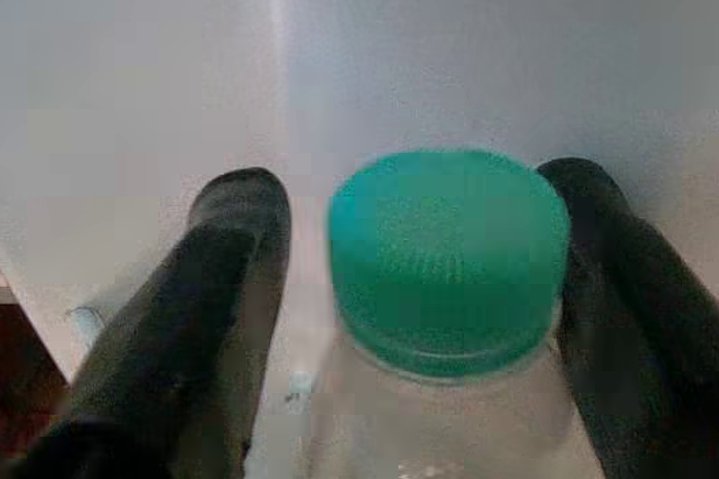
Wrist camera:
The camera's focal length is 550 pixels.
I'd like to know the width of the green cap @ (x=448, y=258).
~32 mm
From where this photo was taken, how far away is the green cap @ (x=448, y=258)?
~67 mm
